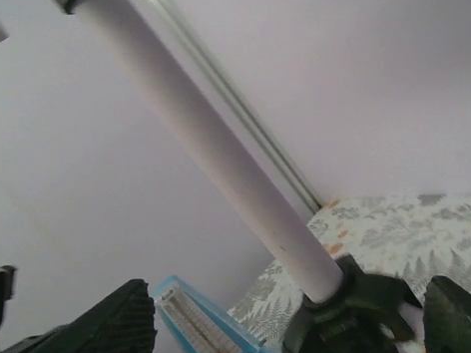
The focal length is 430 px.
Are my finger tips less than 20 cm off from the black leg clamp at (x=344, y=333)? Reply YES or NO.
YES

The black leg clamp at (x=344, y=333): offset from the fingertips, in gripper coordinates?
right 2.2 cm / down 7.0 cm / forward 5.5 cm

